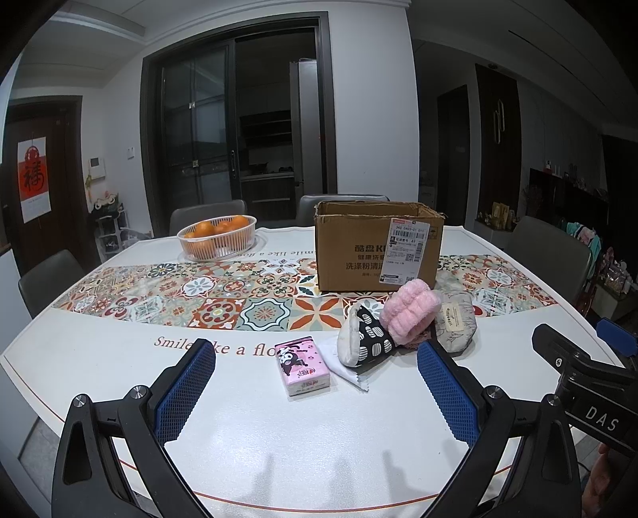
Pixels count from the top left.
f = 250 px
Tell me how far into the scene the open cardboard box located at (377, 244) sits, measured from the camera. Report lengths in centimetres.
Around 42.1 cm.

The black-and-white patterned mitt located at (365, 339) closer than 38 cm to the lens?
Yes.

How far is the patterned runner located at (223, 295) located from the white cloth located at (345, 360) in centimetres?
Around 30.6 cm.

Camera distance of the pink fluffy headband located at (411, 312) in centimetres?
Around 28.8 cm.

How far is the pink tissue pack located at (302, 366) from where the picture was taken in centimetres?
Around 27.3 cm.

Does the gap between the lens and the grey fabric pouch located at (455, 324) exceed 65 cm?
No.

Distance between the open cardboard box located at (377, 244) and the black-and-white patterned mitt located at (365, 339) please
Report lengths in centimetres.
Around 19.5 cm.

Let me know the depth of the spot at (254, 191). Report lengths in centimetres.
Around 347.9 cm.

